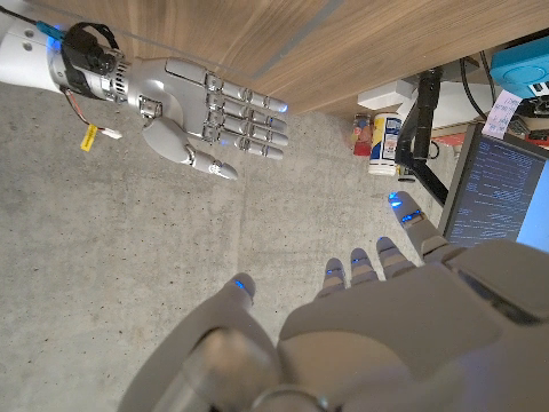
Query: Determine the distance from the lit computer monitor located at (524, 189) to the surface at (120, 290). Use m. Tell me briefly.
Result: ~1.136 metres
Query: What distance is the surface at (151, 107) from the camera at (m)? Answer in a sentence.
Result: I'd estimate 0.406 metres.
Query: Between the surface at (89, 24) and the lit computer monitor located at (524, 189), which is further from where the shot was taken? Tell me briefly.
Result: Looks like the lit computer monitor located at (524, 189).
